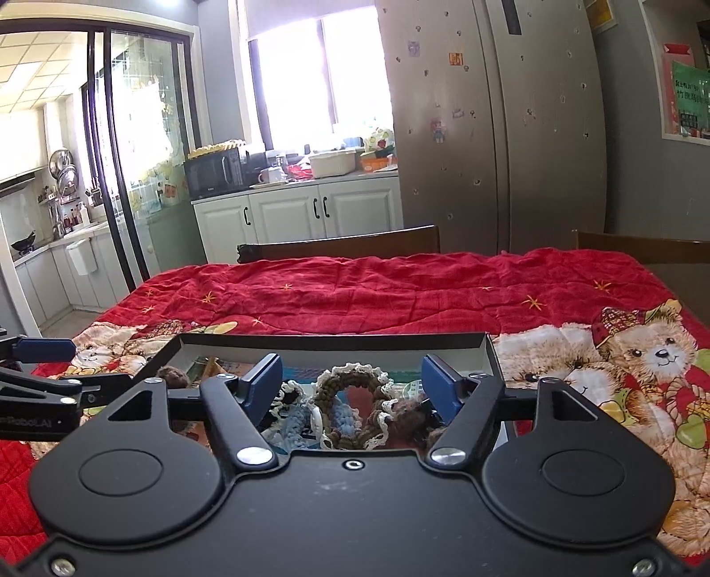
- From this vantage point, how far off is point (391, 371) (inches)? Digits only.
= 11.1
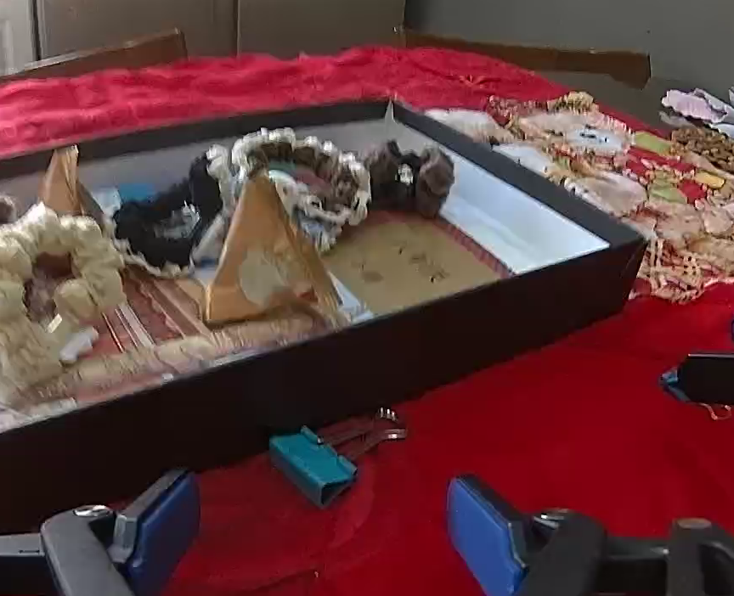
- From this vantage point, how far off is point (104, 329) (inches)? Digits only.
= 9.4
